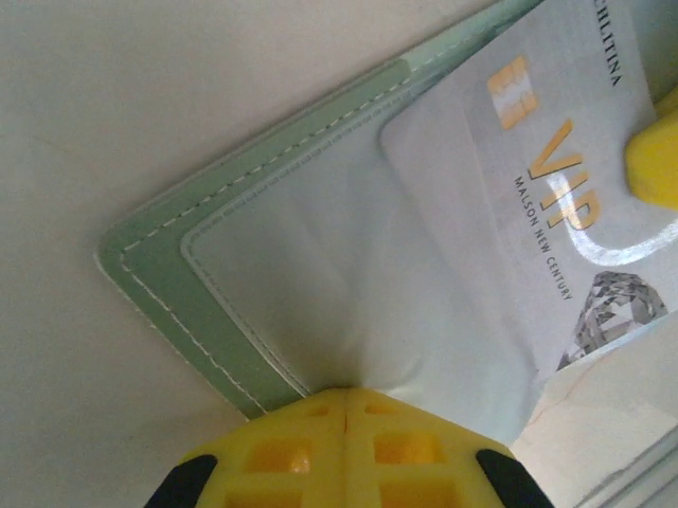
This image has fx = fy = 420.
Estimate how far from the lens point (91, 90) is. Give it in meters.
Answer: I'd estimate 0.054 m.
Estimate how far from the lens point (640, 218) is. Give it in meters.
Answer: I'd estimate 0.102 m.
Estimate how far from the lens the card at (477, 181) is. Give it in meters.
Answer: I'd estimate 0.084 m.
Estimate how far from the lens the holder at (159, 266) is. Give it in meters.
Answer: I'd estimate 0.066 m.
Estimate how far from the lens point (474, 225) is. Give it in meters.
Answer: I'd estimate 0.087 m.
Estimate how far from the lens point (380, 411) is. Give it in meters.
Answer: I'd estimate 0.079 m.
